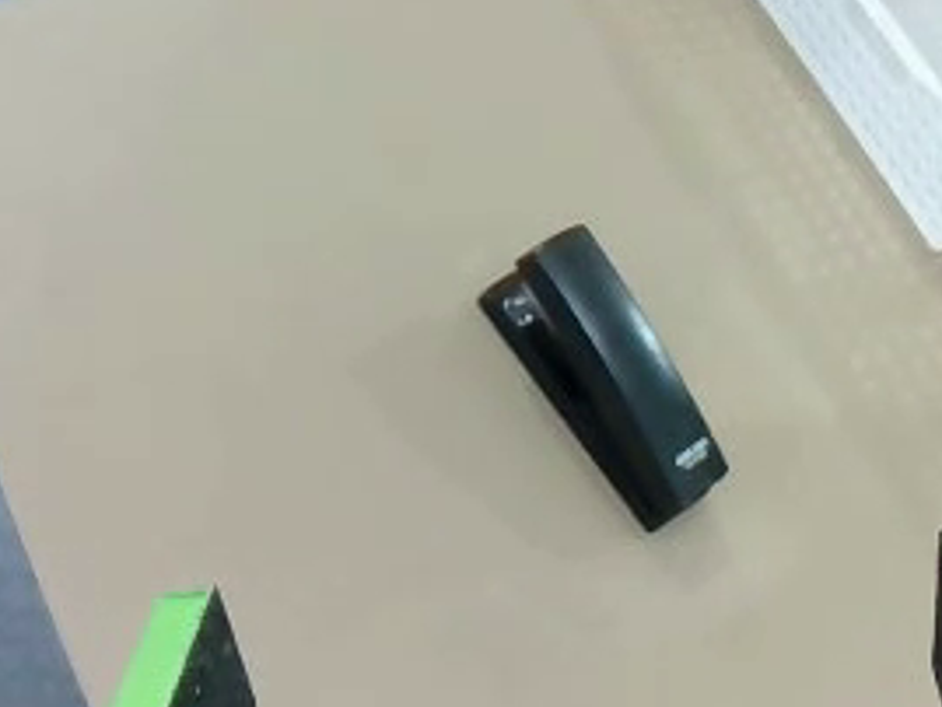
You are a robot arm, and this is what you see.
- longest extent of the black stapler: 0.111 m.
